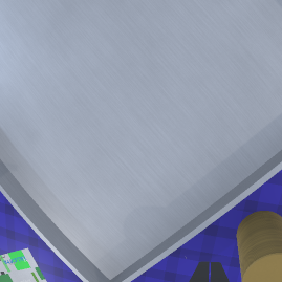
Check which of the tray near [133, 68] and the cylinder near [269, 260] is farther from the camera. Reply in plain English.
I think the tray.
How far into the scene is point [64, 33], counting from the camera, in centimetres? Reply in plain English.
About 20.5 cm from the camera.
need distance point [96, 48] to point [78, 62]
Give it in centimetres. Reply in plain English.
roughly 1.5 cm
Can you tell how far point [259, 29] is from the camera, in centimetres? Reply in plain English.
Roughly 17.8 cm from the viewpoint.
Could you estimate how far point [136, 138] is from the camera, in centimetres? Reply in plain English.
Roughly 20.7 cm from the viewpoint.
how about point [96, 48], is it farther than 10 cm from the camera
Answer yes or no.
yes
